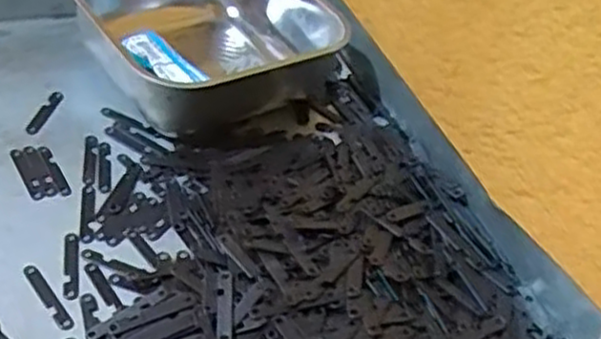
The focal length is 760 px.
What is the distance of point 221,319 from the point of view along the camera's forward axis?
1.352 feet

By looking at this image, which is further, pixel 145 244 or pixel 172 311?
pixel 145 244

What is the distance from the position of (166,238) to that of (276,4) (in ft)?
0.894

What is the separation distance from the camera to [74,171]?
498 mm

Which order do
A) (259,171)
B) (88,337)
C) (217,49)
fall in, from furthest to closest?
(217,49) > (259,171) > (88,337)

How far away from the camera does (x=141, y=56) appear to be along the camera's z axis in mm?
597

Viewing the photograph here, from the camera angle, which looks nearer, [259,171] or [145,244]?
[145,244]

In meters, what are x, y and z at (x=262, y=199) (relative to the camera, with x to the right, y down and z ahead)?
(-0.024, 0.019, 0.486)

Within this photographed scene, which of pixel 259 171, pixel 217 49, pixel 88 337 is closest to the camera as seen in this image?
pixel 88 337

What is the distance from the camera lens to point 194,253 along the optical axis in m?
0.452

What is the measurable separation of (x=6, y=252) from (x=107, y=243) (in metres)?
0.061

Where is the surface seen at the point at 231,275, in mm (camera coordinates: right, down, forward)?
(-40, 62, 438)

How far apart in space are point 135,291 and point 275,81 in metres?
0.193

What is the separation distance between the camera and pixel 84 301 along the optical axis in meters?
0.421

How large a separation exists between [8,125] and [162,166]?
0.373 feet

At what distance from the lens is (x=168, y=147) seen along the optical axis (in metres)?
0.536

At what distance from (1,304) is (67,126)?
164 mm

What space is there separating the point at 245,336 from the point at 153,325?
51mm

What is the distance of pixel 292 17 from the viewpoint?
2.196 feet

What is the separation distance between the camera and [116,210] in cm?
48.4

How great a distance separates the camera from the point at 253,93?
0.541 metres

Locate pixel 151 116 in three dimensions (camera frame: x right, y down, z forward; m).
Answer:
(-0.108, -0.038, 0.544)

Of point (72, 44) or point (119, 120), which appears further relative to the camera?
point (72, 44)
